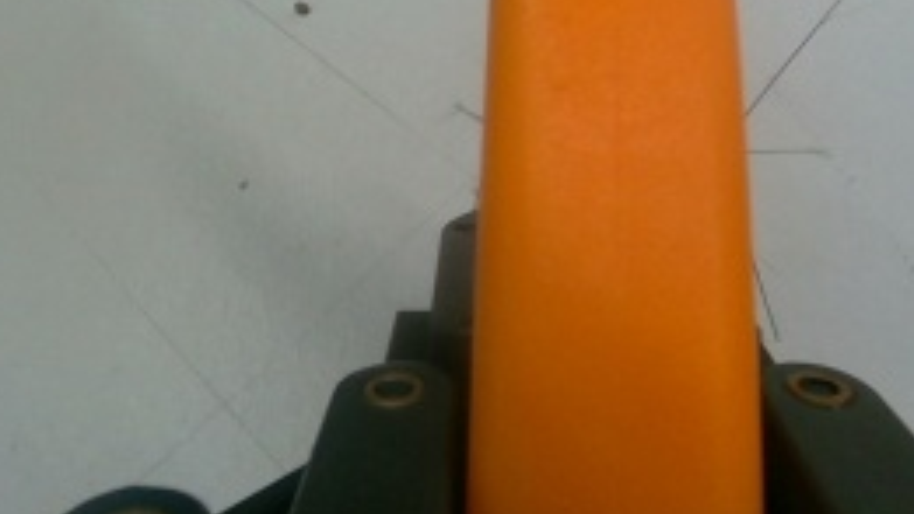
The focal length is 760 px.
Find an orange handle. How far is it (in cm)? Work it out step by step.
Pixel: (614, 438)
Endpoints: (481, 227), (747, 227)
Apparent size = 747 - 481 = 266 px
True size: about 2.5 cm
Distance = focal length * true size / apparent size = 760 * 2.5 / 266 = 7.1 cm
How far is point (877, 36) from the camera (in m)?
0.240
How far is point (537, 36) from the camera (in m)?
0.077
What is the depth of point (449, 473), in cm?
6.7
